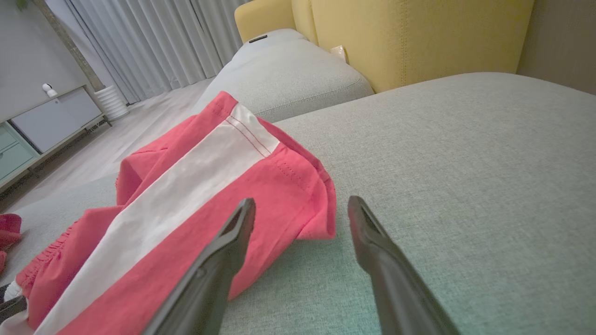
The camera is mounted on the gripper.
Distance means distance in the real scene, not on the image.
The vector from the spot at pixel <435, 195> to the spot at pixel <100, 127> has a length of 364.6 centimeters.
The distance of the spot at pixel <223, 59> from the spot at pixel <397, 292> is about 384.5 centimeters.
In the comparison between the spot at pixel <397, 292> and the spot at pixel <447, 92>, the closer to the camera is the spot at pixel <397, 292>.
The nearer to the camera, of the spot at pixel <435, 195> and the spot at pixel <100, 127>, is the spot at pixel <435, 195>.
